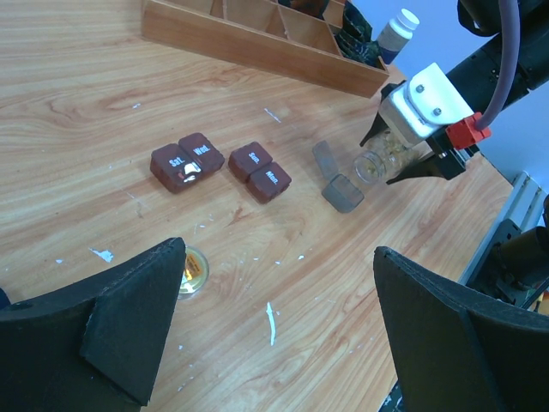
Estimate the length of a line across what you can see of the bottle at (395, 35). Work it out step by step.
Physical size ≈ 4.5 cm
Opposite edges: (385, 27), (405, 43)
Size in the image = √((405 − 385)² + (43 − 27)²) = 26 px
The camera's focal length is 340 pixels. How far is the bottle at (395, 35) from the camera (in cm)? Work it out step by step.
Distance = focal length × physical size ÷ size in the image = 340 × 4.5 ÷ 26 = 58.8 cm
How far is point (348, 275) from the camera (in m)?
0.33
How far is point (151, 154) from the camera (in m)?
0.31
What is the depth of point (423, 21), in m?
0.67
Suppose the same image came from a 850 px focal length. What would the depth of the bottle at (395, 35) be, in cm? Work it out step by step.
Distance = focal length × physical size ÷ size in the image = 850 × 4.5 ÷ 26 = 147.1 cm
